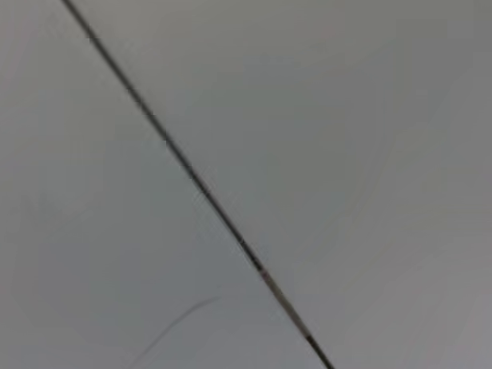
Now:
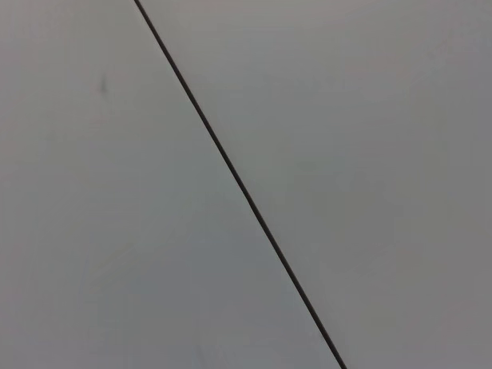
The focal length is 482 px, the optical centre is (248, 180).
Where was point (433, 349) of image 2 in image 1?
[305, 173]
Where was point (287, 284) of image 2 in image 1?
[143, 120]
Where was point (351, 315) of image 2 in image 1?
[218, 148]
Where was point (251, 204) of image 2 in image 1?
[88, 26]
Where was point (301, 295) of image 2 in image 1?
[160, 132]
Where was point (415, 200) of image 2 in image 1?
[283, 11]
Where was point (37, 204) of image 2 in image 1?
out of view
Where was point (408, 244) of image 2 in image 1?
[277, 63]
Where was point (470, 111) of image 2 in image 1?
out of view
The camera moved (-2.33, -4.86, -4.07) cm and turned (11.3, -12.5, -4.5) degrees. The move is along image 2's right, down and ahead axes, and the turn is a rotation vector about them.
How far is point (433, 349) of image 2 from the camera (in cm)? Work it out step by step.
Same point in image 1: (305, 173)
Lens distortion: small
Corrected for the turn = (305, 173) rotated by (-11.3, 12.5, 4.5) degrees = (415, 281)
Parallax in y = 281 - 349 = -68 px
Pixels from centre = 281 - 180 = 101 px
Depth = (focal length · move down - pixels from centre · move ahead) / parallax = (482 · (-4.86) - 101 · (-4.07)) / (-68) = (-2342.52 - (-411.07)) / (-68) = -1931.45 / (-68) = 28.4 cm
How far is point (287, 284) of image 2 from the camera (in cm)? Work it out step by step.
Same point in image 1: (143, 120)
Lens distortion: small
Corrected for the turn = (143, 120) rotated by (-11.3, 12.5, 4.5) degrees = (251, 212)
Parallax in y = 212 - 284 = -72 px
Pixels from centre = 212 - 180 = 32 px
Depth = (focal length · move down - pixels from centre · move ahead) / parallax = (482 · (-4.86) - 32 · (-4.07)) / (-72) = (-2342.52 - (-130.24)) / (-72) = -2212.28 / (-72) = 30.7 cm
